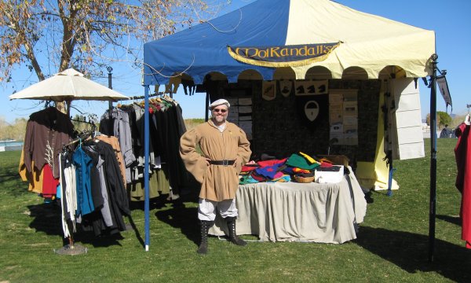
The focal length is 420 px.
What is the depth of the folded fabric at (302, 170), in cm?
539.8
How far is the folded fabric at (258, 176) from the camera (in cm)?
545.1
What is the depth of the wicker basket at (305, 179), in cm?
520.7
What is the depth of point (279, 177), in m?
5.320
